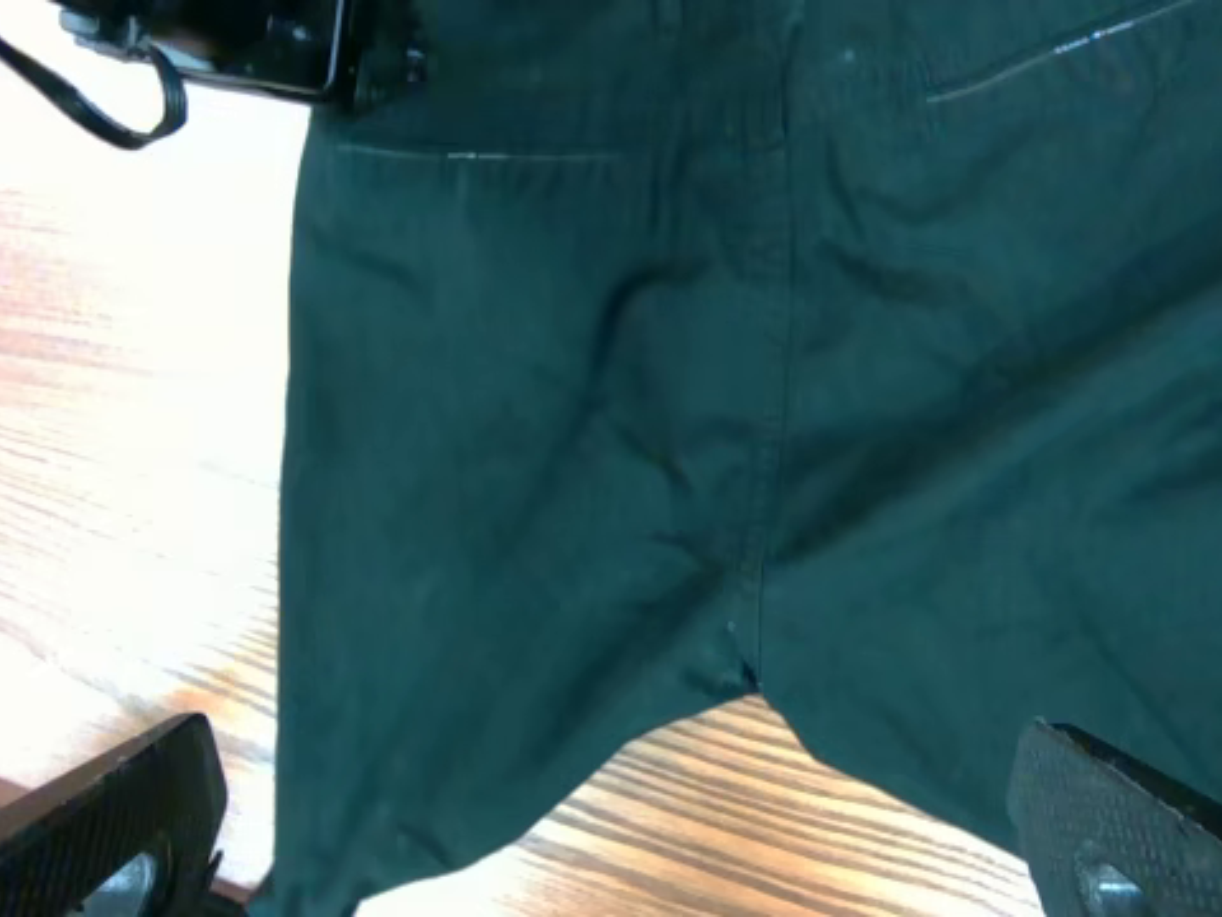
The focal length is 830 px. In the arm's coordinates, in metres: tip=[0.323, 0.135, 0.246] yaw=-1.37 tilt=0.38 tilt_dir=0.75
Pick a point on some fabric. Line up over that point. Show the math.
Fabric: pixel (877, 327)
Going straight down, the gripper lands at: (758, 483)
Gap right in the image ≈ 0.043 m
Gap up in the image ≈ 0.060 m
Image right, in the arm's axes = (cos(yaw), sin(yaw)) = (cos(-1.37), sin(-1.37)) = (0.199, -0.980)
Image up, in the arm's axes = (-sin(yaw), cos(yaw)) = (0.980, 0.199)
Move = gap right × image right + gap up × image up = 0.043 × (0.199, -0.980) + 0.060 × (0.980, 0.199) = (0.067, -0.030) m
Goal = tip + move = (0.323, 0.135) + (0.067, -0.030) = (0.390, 0.105) m
Distance to move = √(0.067² + (-0.030)²) = 0.073 m
Lined up before the move (within 0.02 m)? 0.073 ≥ 0.02, so no
